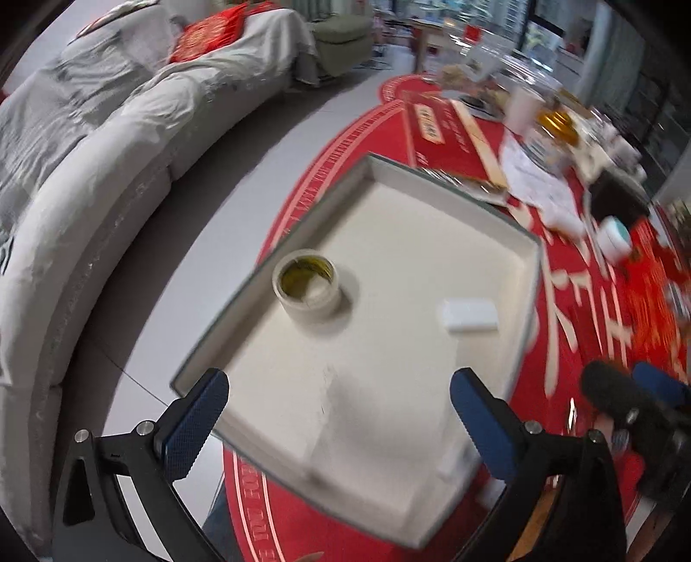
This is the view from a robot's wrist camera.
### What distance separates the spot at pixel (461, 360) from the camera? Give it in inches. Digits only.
7.4

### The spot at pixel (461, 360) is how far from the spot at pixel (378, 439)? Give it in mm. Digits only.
88

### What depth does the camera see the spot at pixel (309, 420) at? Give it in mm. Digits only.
173

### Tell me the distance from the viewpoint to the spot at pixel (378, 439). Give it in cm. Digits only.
16.6

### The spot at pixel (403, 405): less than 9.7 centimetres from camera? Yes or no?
no

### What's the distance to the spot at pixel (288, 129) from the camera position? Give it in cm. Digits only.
106.6

